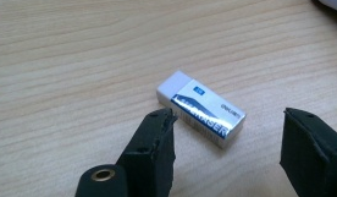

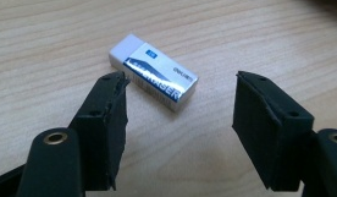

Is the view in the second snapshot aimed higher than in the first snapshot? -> no
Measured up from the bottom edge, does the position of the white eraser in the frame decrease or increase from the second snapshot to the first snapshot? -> decrease
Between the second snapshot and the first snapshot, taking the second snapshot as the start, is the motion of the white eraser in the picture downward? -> yes
